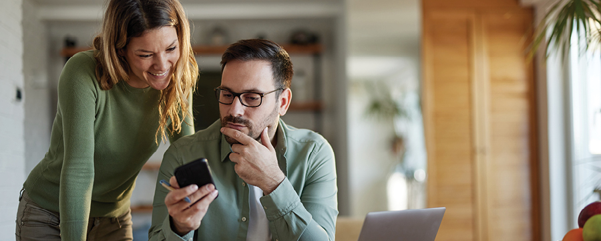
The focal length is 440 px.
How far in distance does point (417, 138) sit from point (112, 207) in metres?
3.36

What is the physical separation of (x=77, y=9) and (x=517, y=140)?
4.59 meters

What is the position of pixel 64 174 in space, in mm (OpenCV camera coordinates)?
(-641, 146, 1196)

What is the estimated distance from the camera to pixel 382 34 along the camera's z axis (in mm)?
4242

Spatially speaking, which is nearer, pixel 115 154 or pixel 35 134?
pixel 115 154

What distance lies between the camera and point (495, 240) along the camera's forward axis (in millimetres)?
4023

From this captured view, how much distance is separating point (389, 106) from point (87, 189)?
3469 millimetres

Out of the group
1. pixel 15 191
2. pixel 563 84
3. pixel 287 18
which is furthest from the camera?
pixel 287 18

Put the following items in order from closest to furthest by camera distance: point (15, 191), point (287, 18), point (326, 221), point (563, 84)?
1. point (326, 221)
2. point (15, 191)
3. point (563, 84)
4. point (287, 18)

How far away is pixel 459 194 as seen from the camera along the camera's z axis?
4012 millimetres

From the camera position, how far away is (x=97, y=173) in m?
1.44

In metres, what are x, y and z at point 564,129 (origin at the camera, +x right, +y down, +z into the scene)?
(2.37, 0.08, 3.95)

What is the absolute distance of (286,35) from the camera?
16.5 feet

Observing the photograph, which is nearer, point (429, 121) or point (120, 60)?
point (120, 60)

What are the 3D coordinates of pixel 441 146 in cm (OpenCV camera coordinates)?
(129, 24, 401)

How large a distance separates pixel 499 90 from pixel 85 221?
3784 mm

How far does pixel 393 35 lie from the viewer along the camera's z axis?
424 cm

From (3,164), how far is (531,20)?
4330 mm

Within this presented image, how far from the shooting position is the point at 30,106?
4.39 metres

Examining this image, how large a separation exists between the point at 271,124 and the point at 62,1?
160 inches

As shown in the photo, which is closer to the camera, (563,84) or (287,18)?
(563,84)

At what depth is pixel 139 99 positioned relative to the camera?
1.45 m

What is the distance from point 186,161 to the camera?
138 cm
